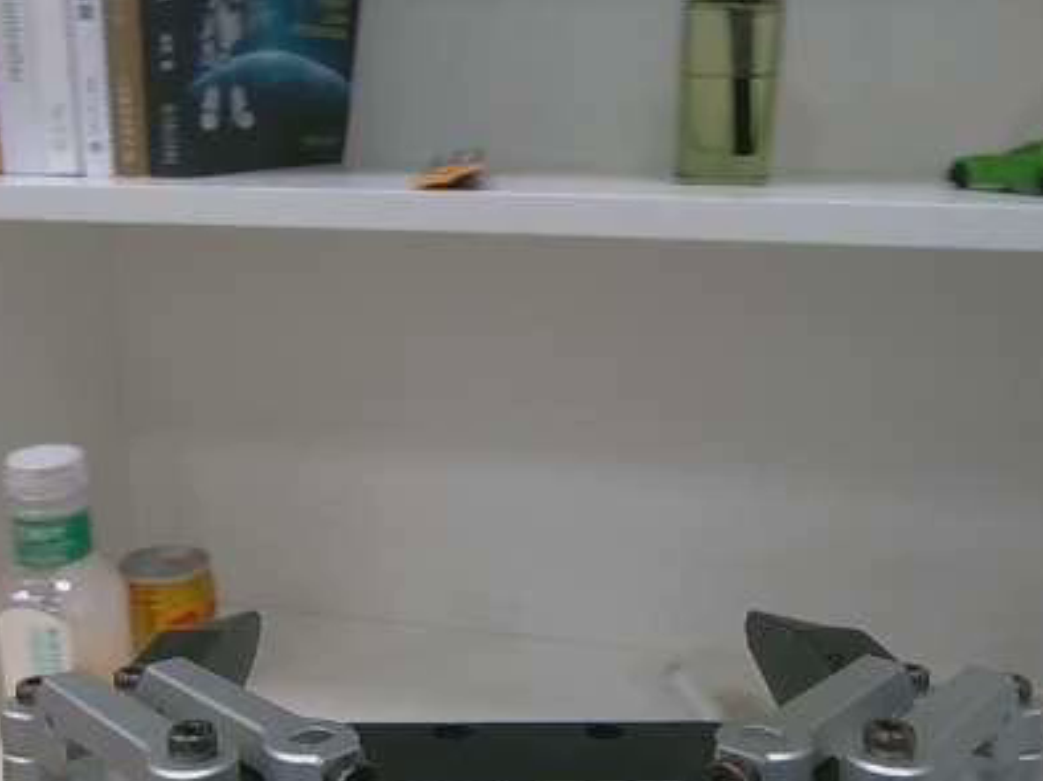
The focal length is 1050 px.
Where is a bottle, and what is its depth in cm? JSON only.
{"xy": [731, 27], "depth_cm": 50.5}
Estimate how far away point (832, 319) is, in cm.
67.6
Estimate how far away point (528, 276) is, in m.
0.710
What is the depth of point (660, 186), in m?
0.517
